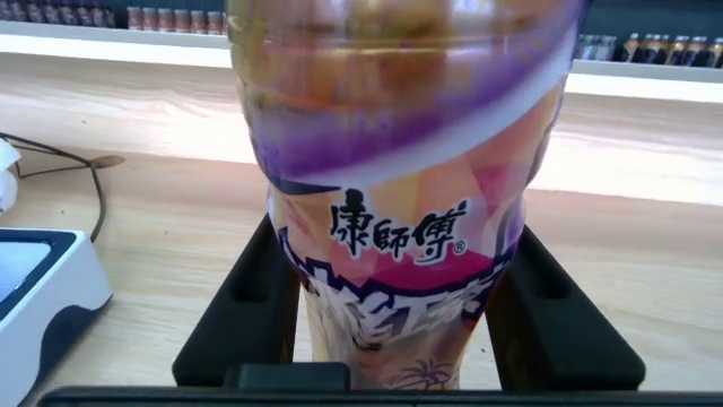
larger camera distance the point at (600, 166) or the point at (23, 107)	the point at (23, 107)
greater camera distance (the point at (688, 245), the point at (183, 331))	the point at (688, 245)
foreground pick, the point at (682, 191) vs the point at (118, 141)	the point at (682, 191)
